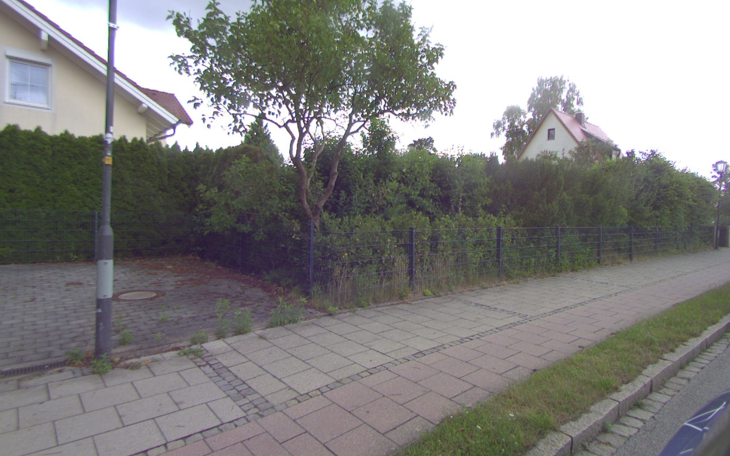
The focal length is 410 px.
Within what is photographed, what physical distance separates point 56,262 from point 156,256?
2.03 metres

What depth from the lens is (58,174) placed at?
8717 mm

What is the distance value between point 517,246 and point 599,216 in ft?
14.5

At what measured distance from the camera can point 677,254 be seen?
49.9 ft

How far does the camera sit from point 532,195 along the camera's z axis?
1121 cm

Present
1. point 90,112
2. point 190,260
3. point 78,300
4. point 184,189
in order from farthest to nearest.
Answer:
point 90,112 > point 184,189 > point 190,260 > point 78,300

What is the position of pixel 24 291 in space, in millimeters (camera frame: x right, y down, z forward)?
(-4916, 880, 5972)

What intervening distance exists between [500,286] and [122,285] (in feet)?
21.2

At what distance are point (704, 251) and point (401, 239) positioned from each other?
1632 cm

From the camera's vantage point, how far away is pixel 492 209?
10959mm

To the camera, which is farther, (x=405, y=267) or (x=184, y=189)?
(x=184, y=189)

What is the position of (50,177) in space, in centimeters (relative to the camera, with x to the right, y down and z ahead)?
(-663, -103, 869)

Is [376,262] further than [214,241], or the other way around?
[214,241]

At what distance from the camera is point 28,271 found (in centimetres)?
725

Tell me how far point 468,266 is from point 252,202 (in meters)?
4.04

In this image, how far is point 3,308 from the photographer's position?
5108mm

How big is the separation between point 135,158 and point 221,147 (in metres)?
1.95

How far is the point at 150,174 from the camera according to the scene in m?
9.82

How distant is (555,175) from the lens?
35.7 ft

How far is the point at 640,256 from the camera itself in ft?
43.4

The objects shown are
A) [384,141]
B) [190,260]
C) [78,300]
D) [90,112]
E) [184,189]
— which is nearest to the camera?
[78,300]

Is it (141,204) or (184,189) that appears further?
(184,189)

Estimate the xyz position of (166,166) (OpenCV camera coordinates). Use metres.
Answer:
(-4.89, -1.46, 10.14)
